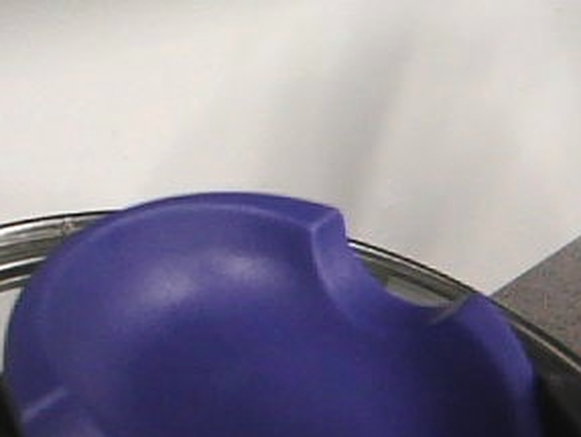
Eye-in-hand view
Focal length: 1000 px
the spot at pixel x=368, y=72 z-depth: 44.6 cm
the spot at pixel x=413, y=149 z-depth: 49.5 cm
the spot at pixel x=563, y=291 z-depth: 61.3 cm
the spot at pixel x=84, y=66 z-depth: 33.3 cm
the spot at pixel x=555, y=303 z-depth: 60.2 cm
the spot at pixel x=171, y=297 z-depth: 12.4 cm
